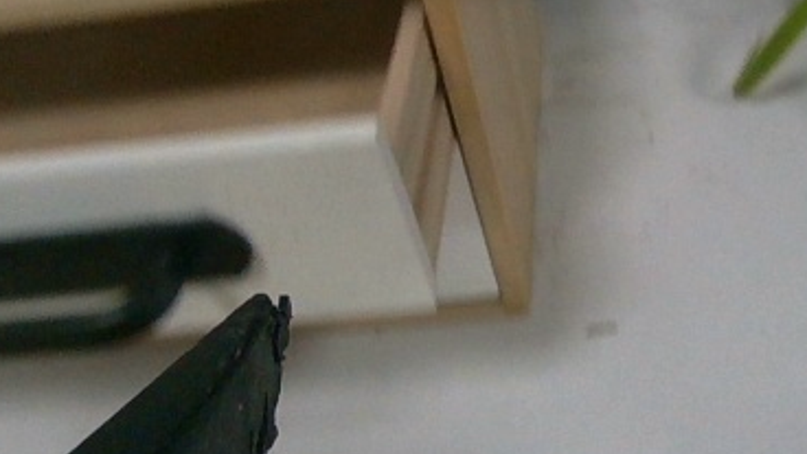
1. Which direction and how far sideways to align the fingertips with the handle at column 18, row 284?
0.172 m to the left
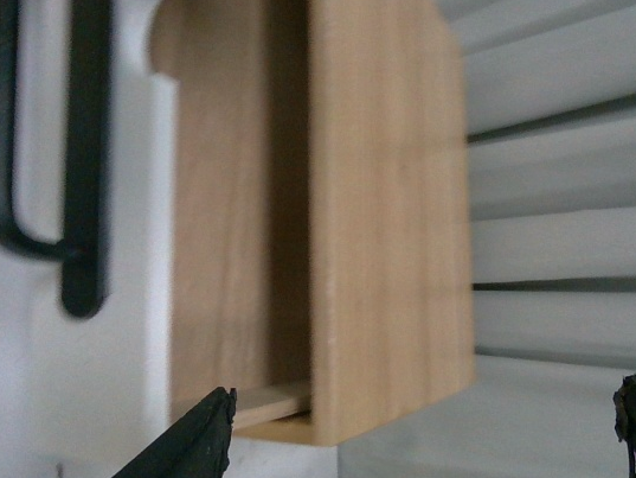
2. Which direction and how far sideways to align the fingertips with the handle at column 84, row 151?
0.113 m to the left
